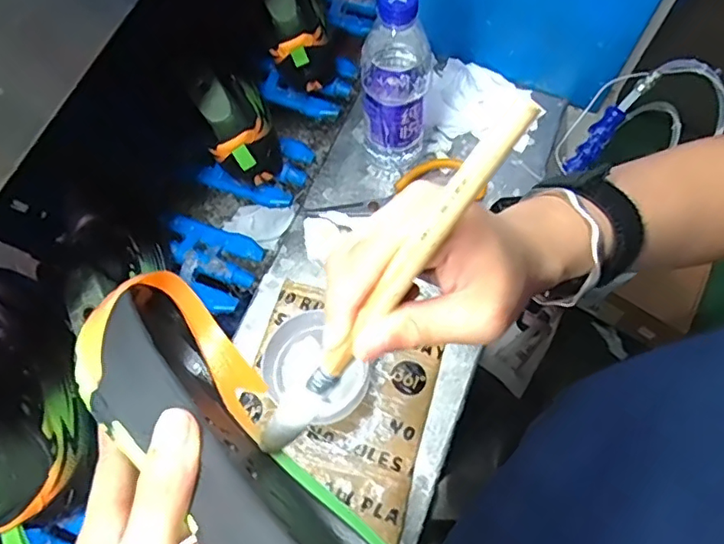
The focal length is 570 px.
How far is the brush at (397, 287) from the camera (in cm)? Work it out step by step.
Opposite edges: (524, 96), (262, 449)
Physical size parallel to the image plane ≈ 17.1 cm
Apparent size = √((524 − 262)² + (449 − 96)²) = 440 px
Distance from the camera = focal length × physical size / apparent size = 570 × 17.1 / 440 = 22.2 cm
